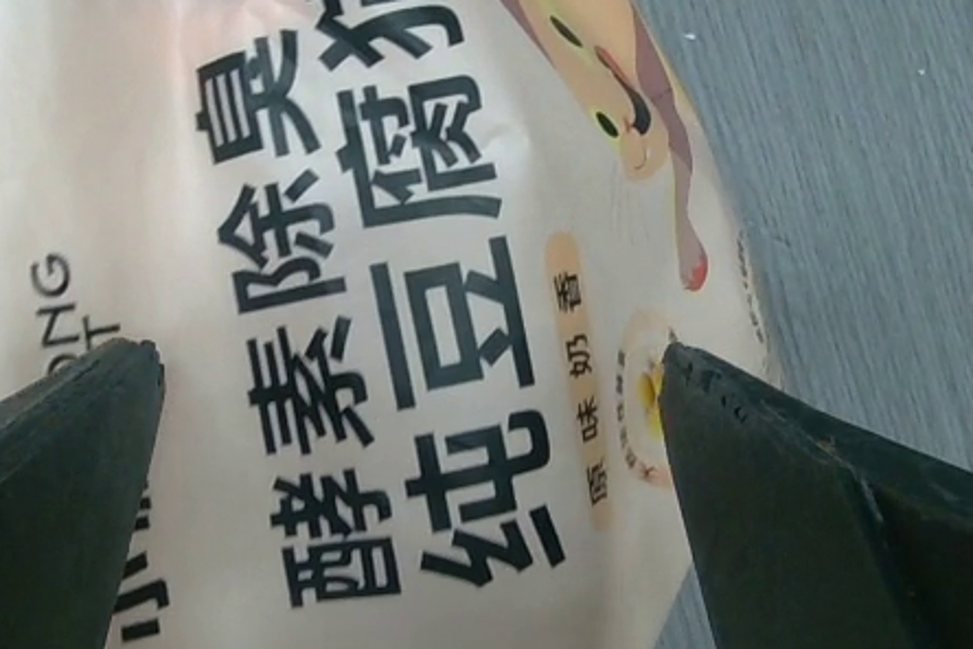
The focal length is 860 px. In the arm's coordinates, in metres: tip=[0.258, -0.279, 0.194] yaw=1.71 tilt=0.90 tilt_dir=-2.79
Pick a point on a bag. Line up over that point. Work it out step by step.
Bag: pixel (391, 183)
Spot straight below the gripper: (534, 308)
Gap right in the picture ≈ -0.004 m
Gap up in the picture ≈ 0.032 m
Picture right, in the arm's axes = (cos(yaw), sin(yaw)) = (cos(1.71), sin(1.71)) = (-0.139, 0.990)
Picture up, in the arm's axes = (-sin(yaw), cos(yaw)) = (-0.990, -0.139)
Move = gap right × picture right + gap up × picture up = -0.004 × (-0.139, 0.990) + 0.032 × (-0.990, -0.139) = (-0.031, -0.008) m
New position = tip + move = (0.258, -0.279) + (-0.031, -0.008) = (0.227, -0.287) m
Distance to move = √((-0.031)² + (-0.008)²) = 0.032 m
Lined up before moving (within 0.02 m)? 0.032 ≥ 0.02, so no
